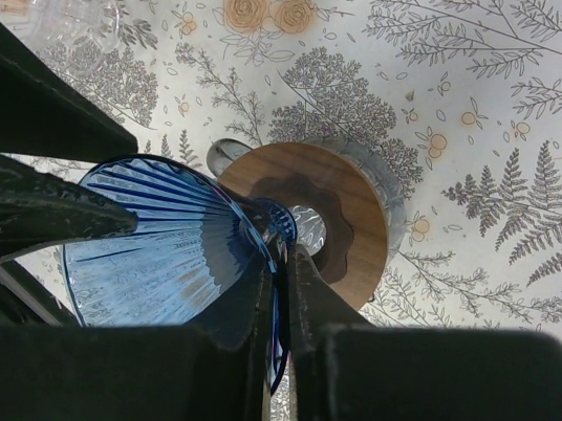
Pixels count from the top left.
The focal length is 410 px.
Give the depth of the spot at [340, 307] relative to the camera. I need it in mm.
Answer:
It's about 88 millimetres away.
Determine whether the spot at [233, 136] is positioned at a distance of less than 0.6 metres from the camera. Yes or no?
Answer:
yes
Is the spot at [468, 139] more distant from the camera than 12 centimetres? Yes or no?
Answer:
yes
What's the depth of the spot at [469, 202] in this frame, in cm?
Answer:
27.9 centimetres.
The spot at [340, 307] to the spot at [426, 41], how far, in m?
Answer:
Roughly 0.247 metres.
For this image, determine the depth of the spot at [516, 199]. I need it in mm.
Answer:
269 millimetres or so.
